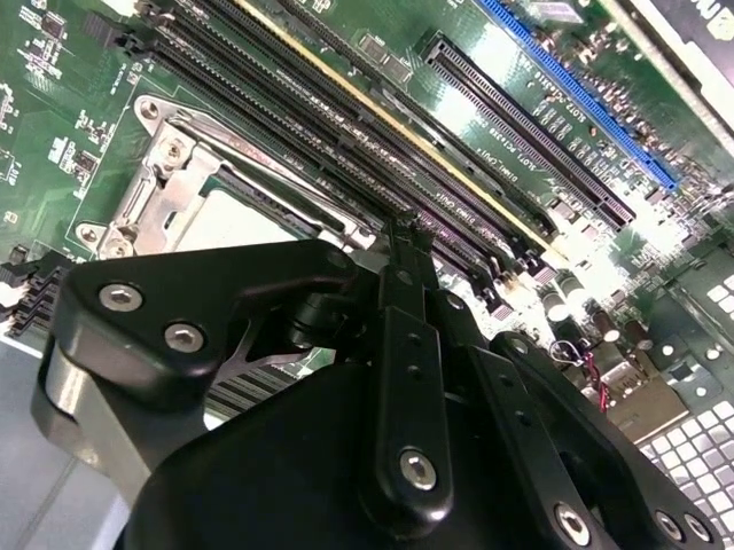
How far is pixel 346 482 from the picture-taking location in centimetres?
6.6

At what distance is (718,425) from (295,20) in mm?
192

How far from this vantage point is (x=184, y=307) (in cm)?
7.9

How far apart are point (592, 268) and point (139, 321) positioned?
0.161m

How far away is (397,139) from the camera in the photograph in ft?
0.475

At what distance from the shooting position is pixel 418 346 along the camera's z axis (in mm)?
93

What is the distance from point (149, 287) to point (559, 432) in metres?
0.089

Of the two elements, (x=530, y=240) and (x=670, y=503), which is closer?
(x=670, y=503)

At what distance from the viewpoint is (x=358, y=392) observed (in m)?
0.084

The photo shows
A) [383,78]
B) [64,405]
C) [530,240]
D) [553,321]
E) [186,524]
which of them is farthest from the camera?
[553,321]

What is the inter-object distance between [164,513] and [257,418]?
0.020m

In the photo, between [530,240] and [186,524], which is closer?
[186,524]

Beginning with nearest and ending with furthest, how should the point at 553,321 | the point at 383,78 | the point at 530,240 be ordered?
the point at 383,78 < the point at 530,240 < the point at 553,321

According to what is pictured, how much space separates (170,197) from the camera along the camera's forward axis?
0.498 feet

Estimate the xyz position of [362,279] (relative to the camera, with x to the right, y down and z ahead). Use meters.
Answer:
(-0.001, 0.002, 0.122)

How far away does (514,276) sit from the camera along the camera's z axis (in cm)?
16.0

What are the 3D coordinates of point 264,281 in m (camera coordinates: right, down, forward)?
(-0.021, 0.002, 0.095)

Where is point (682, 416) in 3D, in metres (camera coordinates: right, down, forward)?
(0.119, 0.054, 0.168)

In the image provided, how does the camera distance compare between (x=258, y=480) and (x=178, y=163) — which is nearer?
(x=258, y=480)

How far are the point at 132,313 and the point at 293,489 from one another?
3.7 cm

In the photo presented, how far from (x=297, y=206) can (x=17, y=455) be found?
135 millimetres

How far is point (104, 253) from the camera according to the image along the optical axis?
0.165 metres

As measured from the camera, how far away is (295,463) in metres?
0.065
